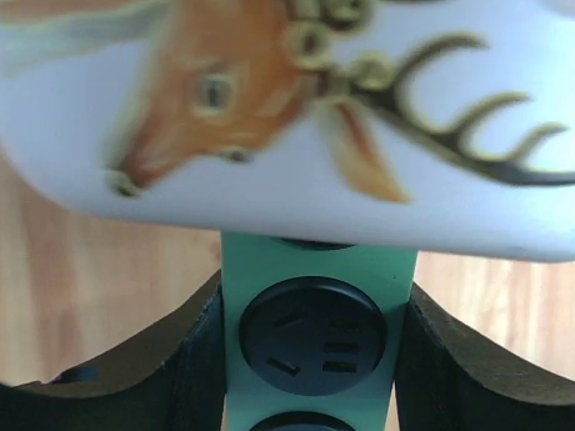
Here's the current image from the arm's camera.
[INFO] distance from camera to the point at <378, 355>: 0.118 m
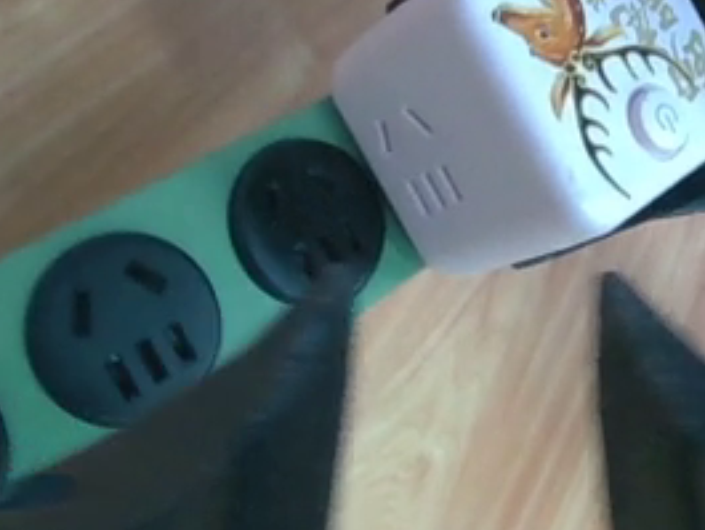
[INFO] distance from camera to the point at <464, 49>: 0.182 m
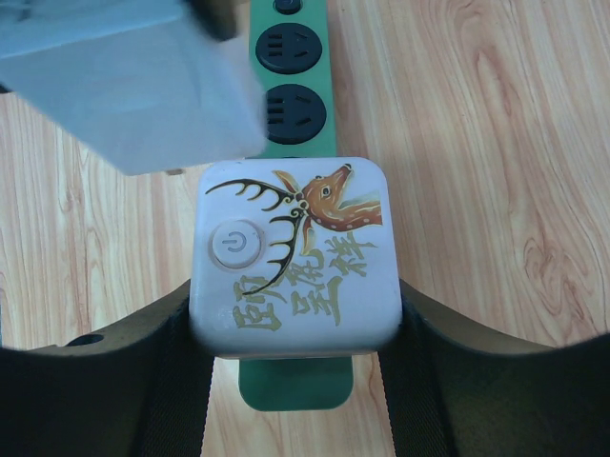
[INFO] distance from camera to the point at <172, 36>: 0.077 m
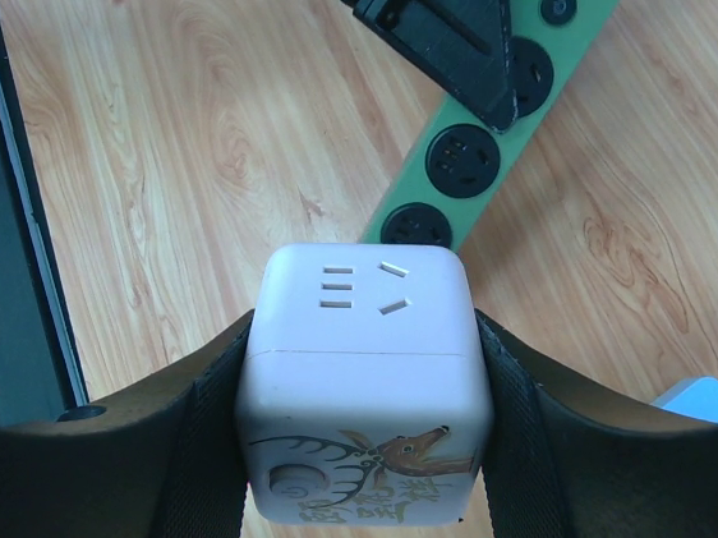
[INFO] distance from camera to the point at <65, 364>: 0.367 m
